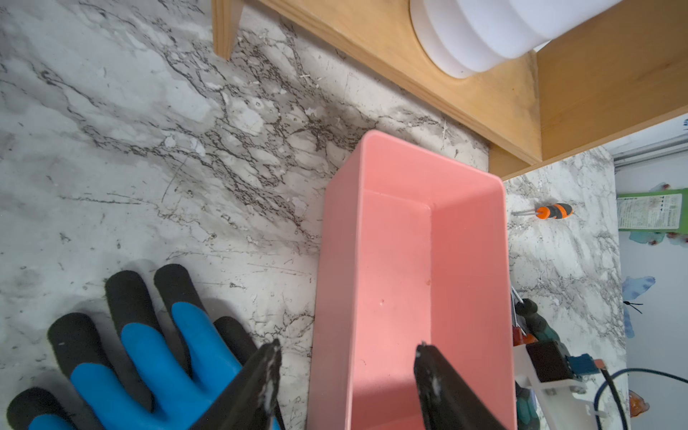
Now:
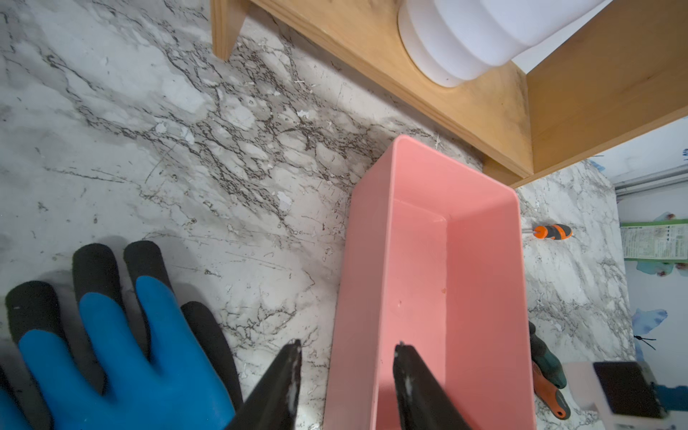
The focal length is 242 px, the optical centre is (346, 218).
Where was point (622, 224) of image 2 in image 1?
[619, 195]
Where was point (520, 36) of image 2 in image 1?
[542, 30]
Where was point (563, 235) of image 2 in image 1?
[564, 214]
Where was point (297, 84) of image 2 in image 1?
[303, 78]
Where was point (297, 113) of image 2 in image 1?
[305, 111]
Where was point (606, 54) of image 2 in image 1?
[624, 35]
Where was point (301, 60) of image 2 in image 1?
[305, 50]
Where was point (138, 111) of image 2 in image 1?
[144, 126]
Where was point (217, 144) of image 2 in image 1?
[228, 153]
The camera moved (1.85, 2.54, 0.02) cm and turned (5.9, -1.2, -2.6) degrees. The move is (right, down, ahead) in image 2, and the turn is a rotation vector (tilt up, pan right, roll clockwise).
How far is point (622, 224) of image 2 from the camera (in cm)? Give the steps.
Same point in image 1: (619, 195)
Lens distortion: small
With the camera's turn undone = (619, 195) rotated by (-5.9, 1.2, 2.6) degrees = (630, 233)
Shift in y = 233 - 224 = 9 px, too small to triangulate
Estimated depth ≈ 62.0 cm
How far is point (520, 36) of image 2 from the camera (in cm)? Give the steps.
Same point in image 1: (542, 30)
Lens distortion: small, but non-square pixels can throw off triangulation
Estimated depth ≈ 17.0 cm
